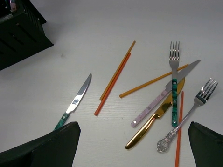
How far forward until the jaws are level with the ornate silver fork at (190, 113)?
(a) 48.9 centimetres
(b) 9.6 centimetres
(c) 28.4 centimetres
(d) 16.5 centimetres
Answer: (d) 16.5 centimetres
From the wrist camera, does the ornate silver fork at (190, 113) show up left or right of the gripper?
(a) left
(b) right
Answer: (b) right
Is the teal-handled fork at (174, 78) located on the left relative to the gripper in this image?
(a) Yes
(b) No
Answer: (b) No
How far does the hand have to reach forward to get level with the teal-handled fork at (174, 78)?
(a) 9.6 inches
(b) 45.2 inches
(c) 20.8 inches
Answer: (a) 9.6 inches
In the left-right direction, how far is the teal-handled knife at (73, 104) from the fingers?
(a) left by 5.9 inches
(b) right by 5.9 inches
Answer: (a) left by 5.9 inches
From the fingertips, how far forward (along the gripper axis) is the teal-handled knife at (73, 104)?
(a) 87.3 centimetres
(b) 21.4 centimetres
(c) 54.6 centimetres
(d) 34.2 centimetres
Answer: (b) 21.4 centimetres
